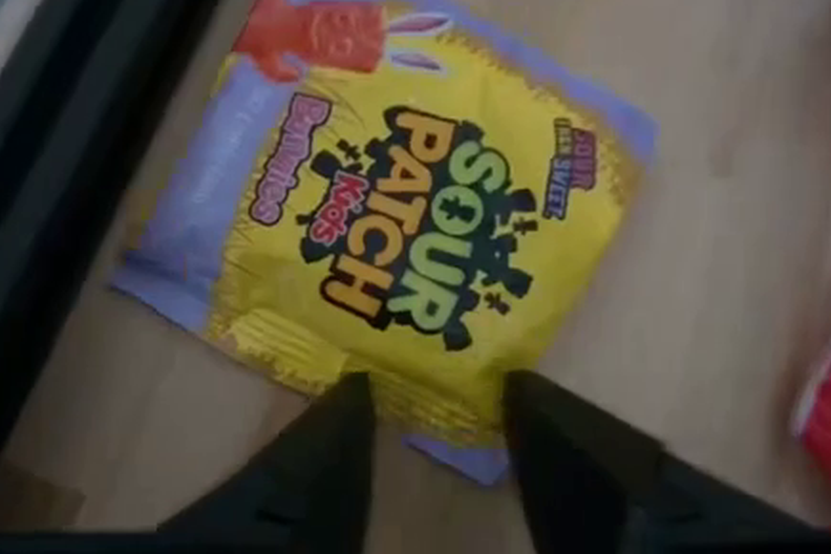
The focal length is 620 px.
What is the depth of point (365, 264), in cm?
10.0
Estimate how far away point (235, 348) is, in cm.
10.2
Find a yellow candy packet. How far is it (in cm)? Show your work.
Pixel: (384, 222)
Opposite edges: (208, 106), (575, 298)
Apparent size = √((575 − 208)² + (298 − 106)²) = 414 px
Physical size ≈ 7.2 cm
Depth = focal length × physical size / apparent size = 620 × 7.2 / 414 = 10.8 cm
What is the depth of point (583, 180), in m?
0.111
